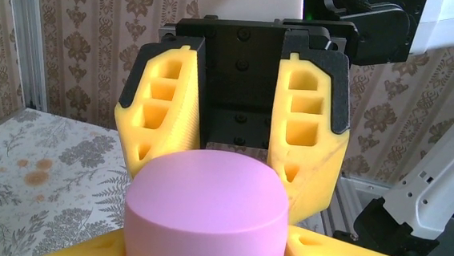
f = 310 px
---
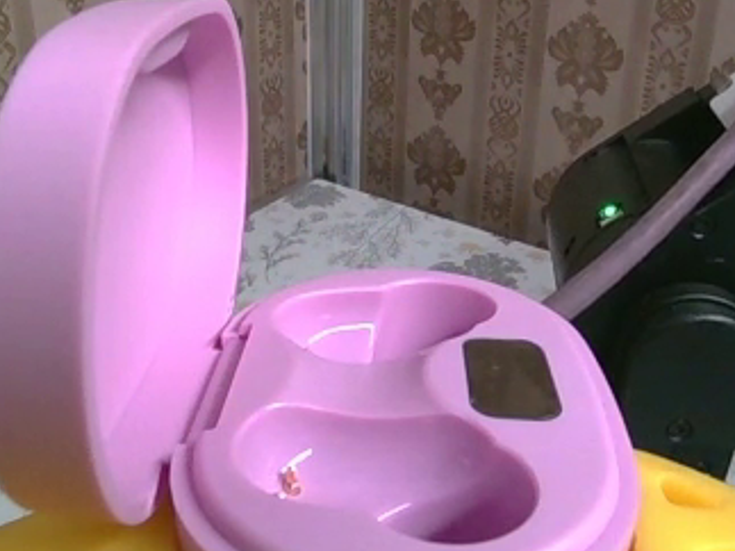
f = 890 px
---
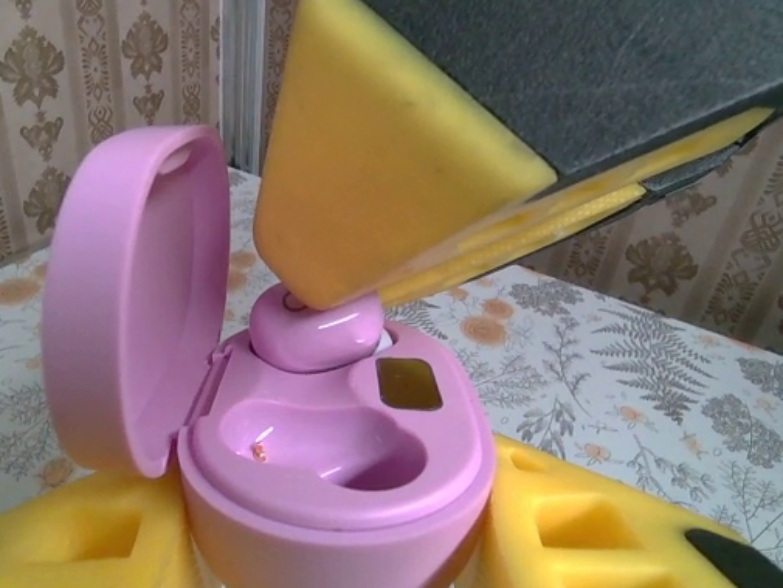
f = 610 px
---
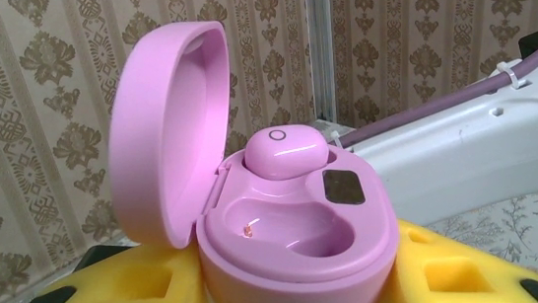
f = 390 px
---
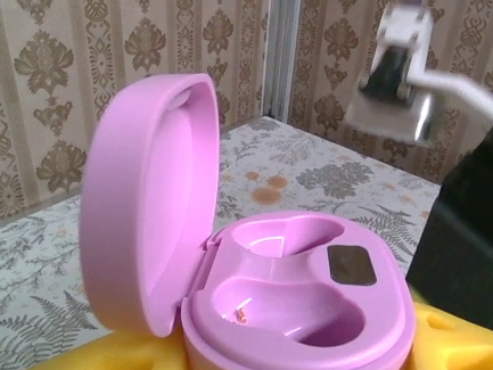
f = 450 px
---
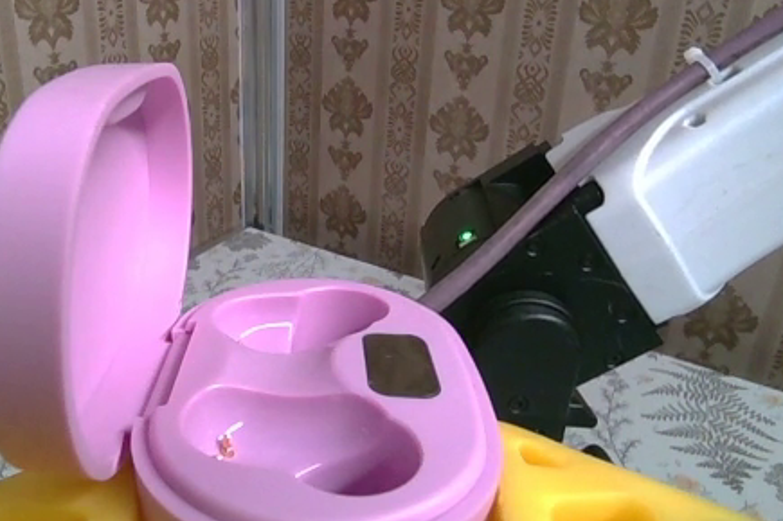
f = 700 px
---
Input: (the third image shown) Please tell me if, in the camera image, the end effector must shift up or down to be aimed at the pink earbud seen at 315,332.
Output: Up
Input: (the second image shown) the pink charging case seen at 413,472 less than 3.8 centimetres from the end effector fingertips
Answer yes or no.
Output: Yes
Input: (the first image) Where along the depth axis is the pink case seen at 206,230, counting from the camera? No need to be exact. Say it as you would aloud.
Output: Six centimetres
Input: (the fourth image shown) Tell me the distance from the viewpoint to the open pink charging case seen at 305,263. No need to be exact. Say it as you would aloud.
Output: Six centimetres
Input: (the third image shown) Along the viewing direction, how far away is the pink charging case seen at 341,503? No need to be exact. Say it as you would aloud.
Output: Six centimetres
